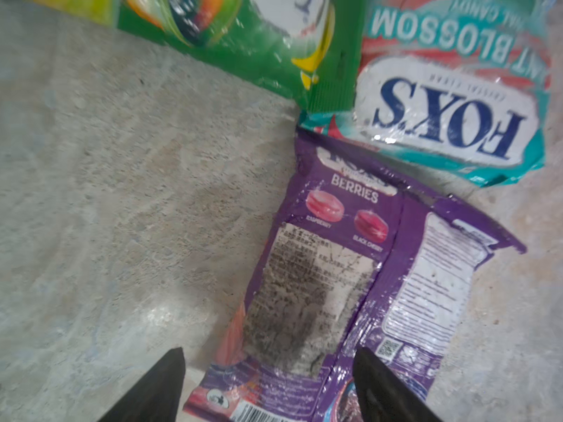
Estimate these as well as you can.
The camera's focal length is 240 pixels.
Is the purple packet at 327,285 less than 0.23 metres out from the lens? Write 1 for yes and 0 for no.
1
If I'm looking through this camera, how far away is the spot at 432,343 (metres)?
0.122
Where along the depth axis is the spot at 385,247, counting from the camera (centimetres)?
11.0
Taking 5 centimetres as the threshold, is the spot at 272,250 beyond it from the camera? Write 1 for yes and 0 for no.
1
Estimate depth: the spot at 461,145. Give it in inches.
4.6
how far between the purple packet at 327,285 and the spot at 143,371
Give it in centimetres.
10.9
